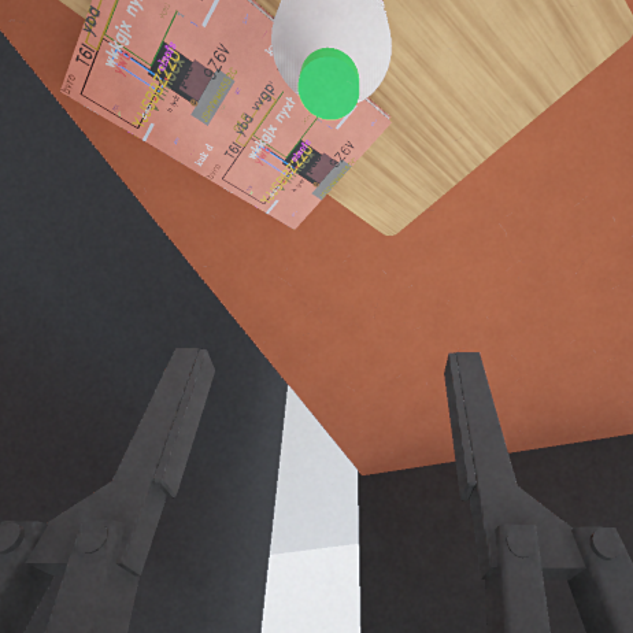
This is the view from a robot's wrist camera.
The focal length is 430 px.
- How far apart are the fingertips and the book?
[A] 36 cm
[B] 6 cm
[C] 19 cm
[D] 10 cm
- A
- aligned with the bottle within 2 cm?
[A] Yes
[B] No
- B
- Tell me whether the jaws would still fall short of point (369,100) once pushed 70 cm along their axis.
[A] No
[B] Yes
- A
- How far should the hand move laterally to line up with point (267,199)?
[A] 10 cm right
[B] 10 cm left
- B
- hand lined up w/ point (369,100) to within 4 cm?
[A] Yes
[B] No
- B
- Which side of the fingers is point (373,226) on, and how far over?
- 1 cm right
